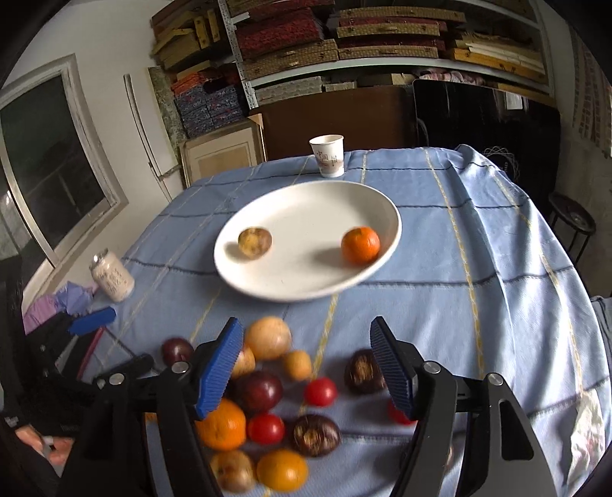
- depth reading for the point at [228, 397] (inches): 7.1
- further back: the point at [222, 105] or the point at [316, 146]: point at [222, 105]
- the point at [399, 275]-the point at [425, 103] closer to camera: point at [399, 275]
- the point at [210, 387] depth (from camera) (inches): 2.9
- the point at [171, 134] depth estimate (inches): 51.2
